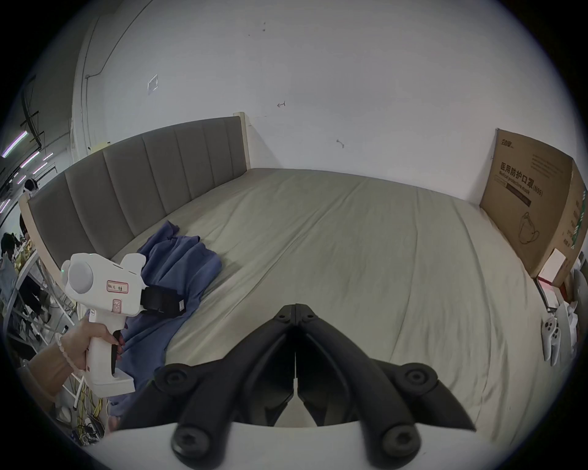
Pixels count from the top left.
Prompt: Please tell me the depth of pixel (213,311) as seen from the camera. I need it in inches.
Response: 10.3 inches

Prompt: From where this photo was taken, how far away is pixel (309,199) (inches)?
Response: 23.8 inches

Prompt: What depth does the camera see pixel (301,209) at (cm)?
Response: 54.4 centimetres

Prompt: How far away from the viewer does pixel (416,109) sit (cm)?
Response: 55.5 centimetres

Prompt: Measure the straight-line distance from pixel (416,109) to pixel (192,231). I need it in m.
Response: 1.086 metres

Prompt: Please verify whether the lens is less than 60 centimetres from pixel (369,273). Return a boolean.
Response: True

